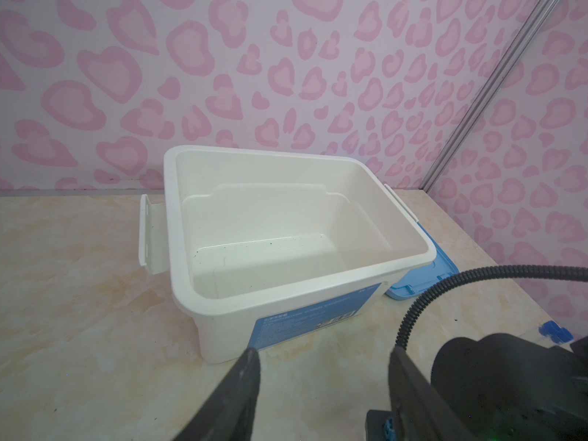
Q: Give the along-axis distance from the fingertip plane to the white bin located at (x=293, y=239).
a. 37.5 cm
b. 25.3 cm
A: a.
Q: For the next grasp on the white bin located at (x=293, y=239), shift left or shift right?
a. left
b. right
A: a.
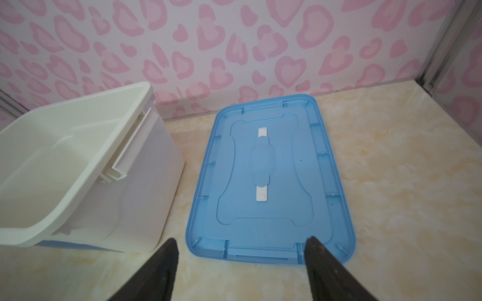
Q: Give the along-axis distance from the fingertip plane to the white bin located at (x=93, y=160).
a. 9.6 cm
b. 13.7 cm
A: a.
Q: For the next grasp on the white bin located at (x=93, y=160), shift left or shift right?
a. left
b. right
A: a.
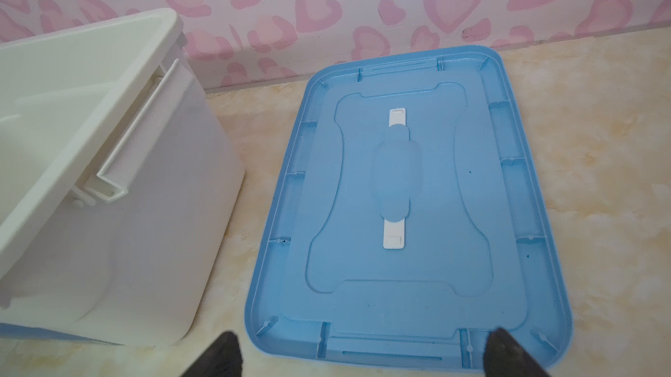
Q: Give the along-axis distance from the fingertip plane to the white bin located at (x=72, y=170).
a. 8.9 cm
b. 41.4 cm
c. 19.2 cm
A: a.
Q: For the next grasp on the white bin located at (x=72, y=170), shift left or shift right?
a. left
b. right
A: a.
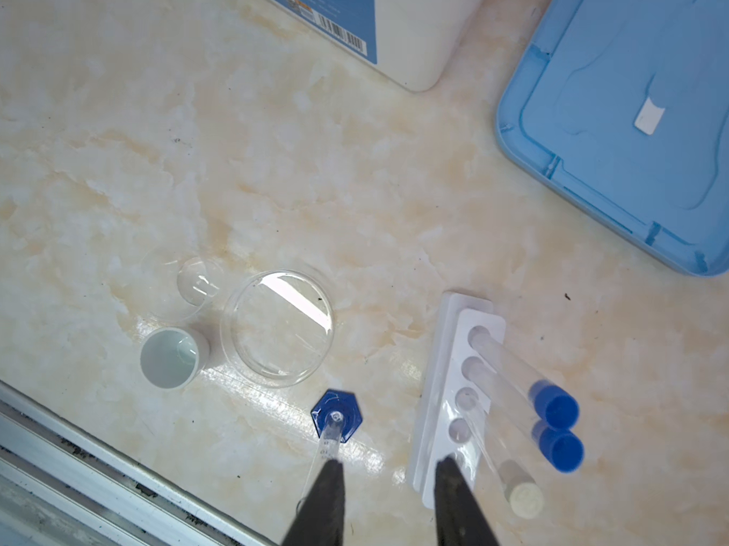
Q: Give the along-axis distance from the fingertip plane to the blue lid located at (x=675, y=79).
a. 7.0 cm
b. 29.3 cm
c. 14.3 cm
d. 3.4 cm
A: b.
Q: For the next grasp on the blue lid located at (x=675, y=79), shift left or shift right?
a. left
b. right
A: b.
